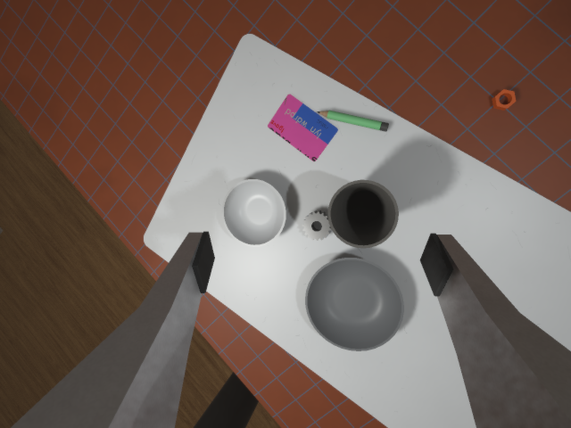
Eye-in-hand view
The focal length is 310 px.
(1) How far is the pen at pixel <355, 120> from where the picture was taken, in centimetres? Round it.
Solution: 40 centimetres.
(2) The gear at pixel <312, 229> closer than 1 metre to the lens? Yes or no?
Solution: Yes.
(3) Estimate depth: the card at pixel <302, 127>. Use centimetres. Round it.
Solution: 43 centimetres.
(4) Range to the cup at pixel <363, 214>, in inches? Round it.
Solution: 16 inches.
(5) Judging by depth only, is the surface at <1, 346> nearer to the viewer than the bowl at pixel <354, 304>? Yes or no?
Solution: No.
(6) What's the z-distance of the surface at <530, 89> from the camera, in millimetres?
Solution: 356 millimetres.
